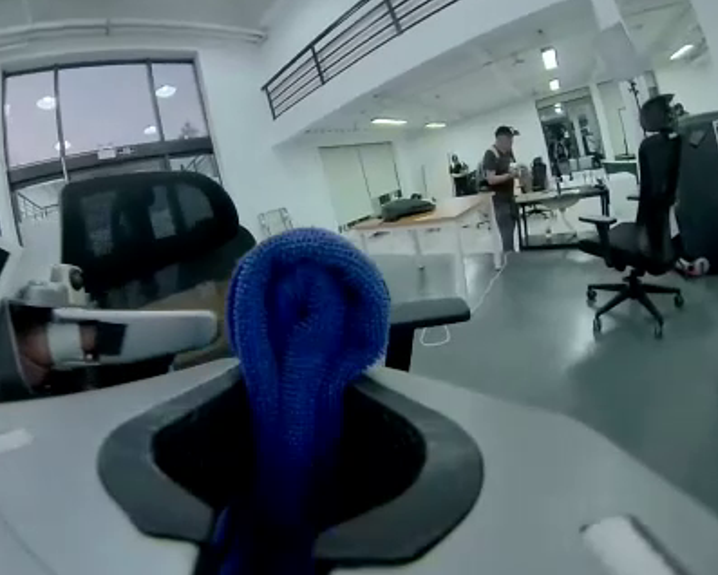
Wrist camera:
Relative to the camera, is pixel (317,152) nearer than pixel (400,60)? Return JSON. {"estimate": false}
What is the direct line distance between pixel (221,76) and pixel (241,37), in m? Return JSON. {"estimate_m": 1.04}
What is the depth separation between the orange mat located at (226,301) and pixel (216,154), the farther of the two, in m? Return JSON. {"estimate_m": null}
is the armrest located at (434,311) behind pixel (402,264) depth-wise
Return JSON. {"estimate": false}
